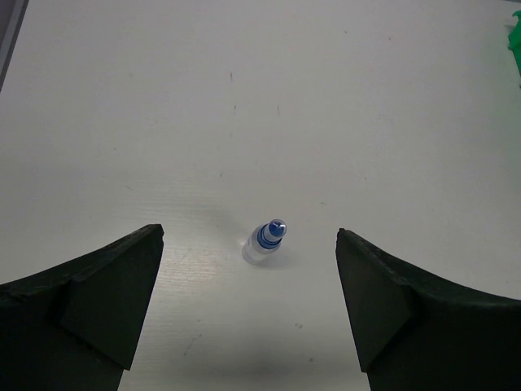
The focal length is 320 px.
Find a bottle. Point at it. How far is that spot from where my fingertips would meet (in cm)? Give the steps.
Where the fingertips would meet: at (247, 234), depth ≈ 14.9 cm
Bottle: at (263, 242), depth ≈ 30.2 cm
Forward = object depth - fingertip depth = 30.2 - 14.9 = 15.3 cm
Right of the fingertips ≈ 0.9 cm
Down from the fingertips ≈ 2.5 cm
Distance = √(forward² + right² + down²) = √(15.3² + 0.9² + 2.5²) = 15.5 cm
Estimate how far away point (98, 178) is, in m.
0.39
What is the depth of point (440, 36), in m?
0.58
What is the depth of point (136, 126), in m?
0.42
